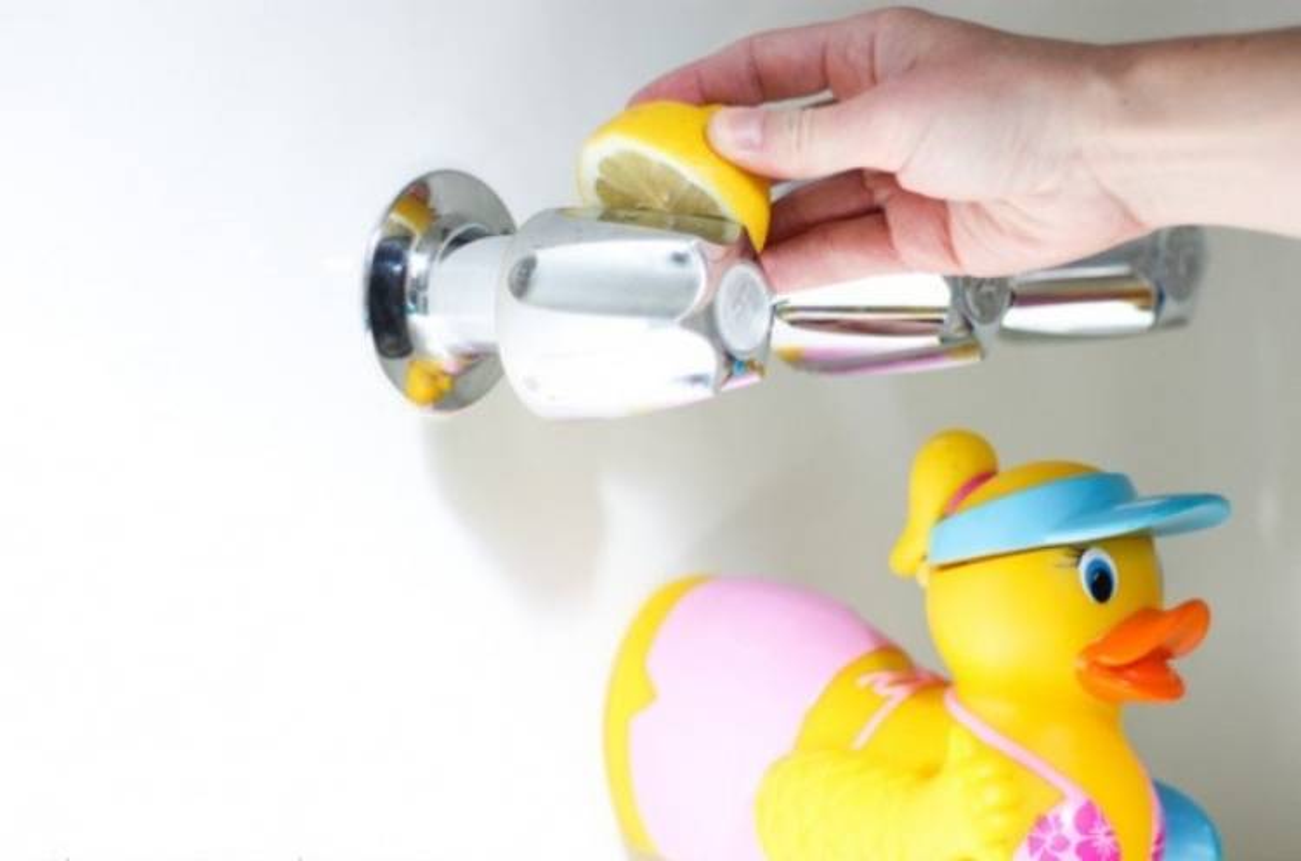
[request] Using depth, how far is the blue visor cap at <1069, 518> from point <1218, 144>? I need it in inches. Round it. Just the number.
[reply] 5
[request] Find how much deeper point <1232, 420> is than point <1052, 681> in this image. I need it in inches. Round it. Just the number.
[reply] 11
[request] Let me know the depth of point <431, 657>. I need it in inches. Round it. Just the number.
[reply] 30
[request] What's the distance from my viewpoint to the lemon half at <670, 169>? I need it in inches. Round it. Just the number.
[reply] 27
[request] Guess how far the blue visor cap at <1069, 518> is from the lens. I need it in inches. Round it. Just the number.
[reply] 29
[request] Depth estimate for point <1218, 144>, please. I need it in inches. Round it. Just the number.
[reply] 28
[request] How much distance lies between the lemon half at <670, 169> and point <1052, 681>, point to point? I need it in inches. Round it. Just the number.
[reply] 7
